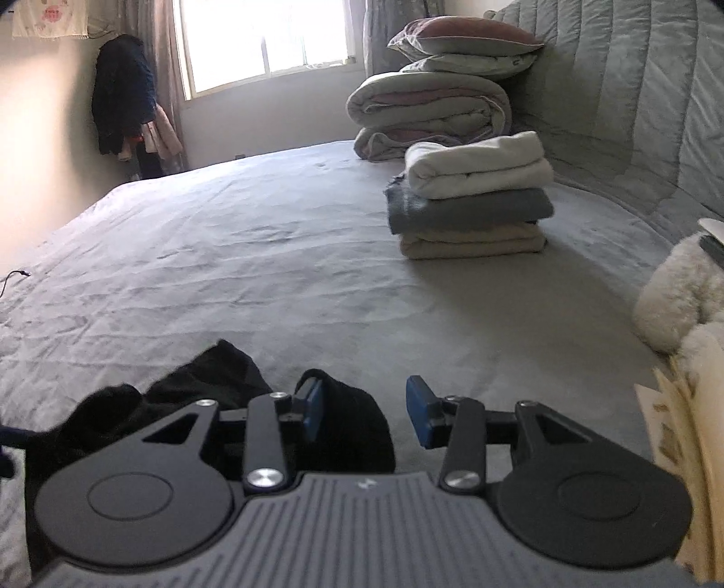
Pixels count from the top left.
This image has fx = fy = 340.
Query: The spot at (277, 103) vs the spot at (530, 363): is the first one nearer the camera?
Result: no
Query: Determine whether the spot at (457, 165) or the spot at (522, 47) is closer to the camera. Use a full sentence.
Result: Between the spot at (457, 165) and the spot at (522, 47), the one more in the foreground is the spot at (457, 165).
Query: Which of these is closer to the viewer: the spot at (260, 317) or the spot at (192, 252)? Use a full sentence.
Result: Of the spot at (192, 252) and the spot at (260, 317), the one nearer the lens is the spot at (260, 317).
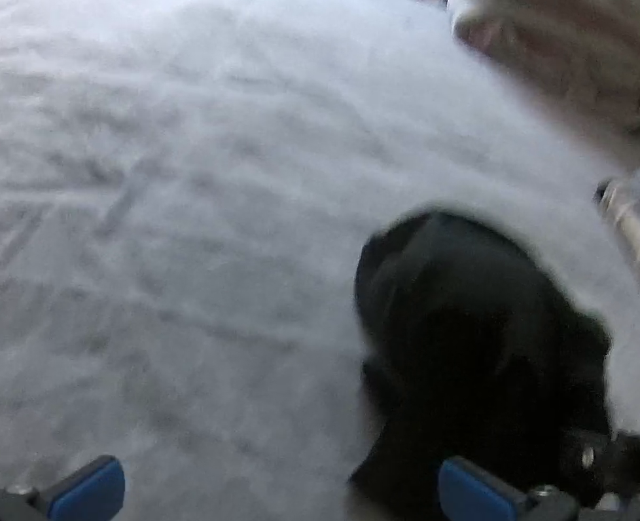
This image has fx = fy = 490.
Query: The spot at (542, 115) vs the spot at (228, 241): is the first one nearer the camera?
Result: no
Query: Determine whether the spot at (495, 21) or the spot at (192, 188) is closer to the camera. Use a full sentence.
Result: Between the spot at (495, 21) and the spot at (192, 188), the one more in the foreground is the spot at (192, 188).
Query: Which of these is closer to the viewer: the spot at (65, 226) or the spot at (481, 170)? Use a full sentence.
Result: Of the spot at (481, 170) and the spot at (65, 226), the one nearer the lens is the spot at (65, 226).
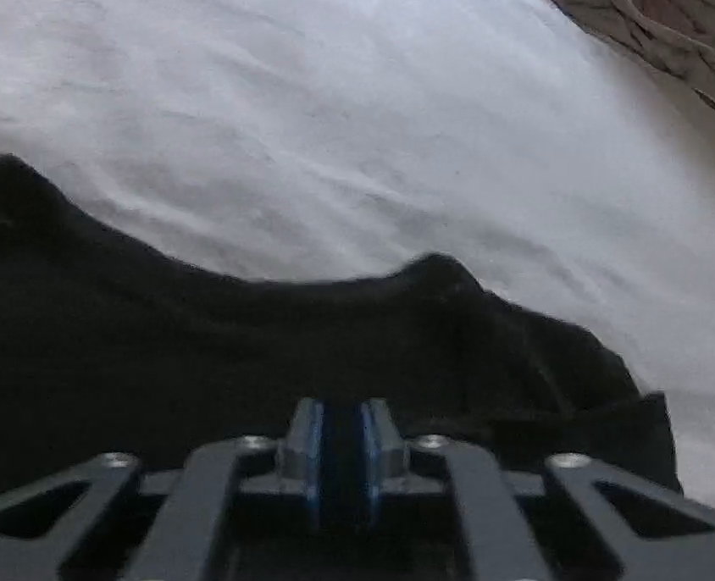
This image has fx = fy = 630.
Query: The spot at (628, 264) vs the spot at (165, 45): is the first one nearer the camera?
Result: no
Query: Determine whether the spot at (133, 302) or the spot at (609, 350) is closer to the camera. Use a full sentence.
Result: Between the spot at (133, 302) and the spot at (609, 350), the one more in the foreground is the spot at (133, 302).
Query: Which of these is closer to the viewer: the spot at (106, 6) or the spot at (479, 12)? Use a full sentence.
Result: Of the spot at (479, 12) and the spot at (106, 6), the one nearer the lens is the spot at (106, 6).
